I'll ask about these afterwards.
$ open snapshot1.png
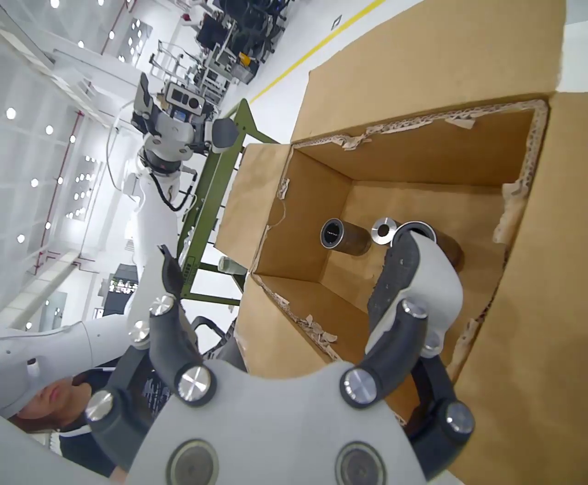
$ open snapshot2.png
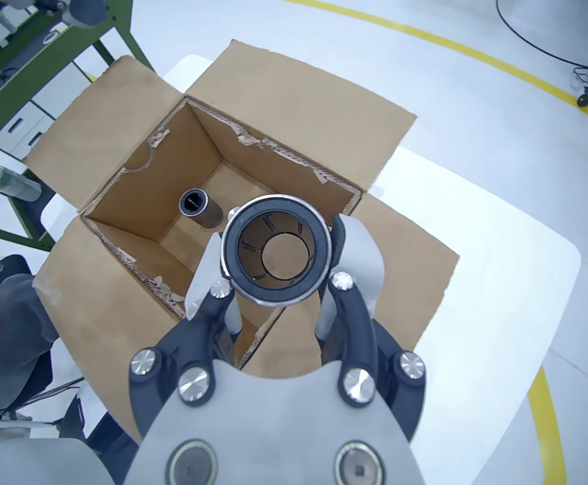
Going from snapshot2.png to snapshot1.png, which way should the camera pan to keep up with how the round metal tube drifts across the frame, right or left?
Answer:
right
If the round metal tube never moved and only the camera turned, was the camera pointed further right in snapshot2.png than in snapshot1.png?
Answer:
yes
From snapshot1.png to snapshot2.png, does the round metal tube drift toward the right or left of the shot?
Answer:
left
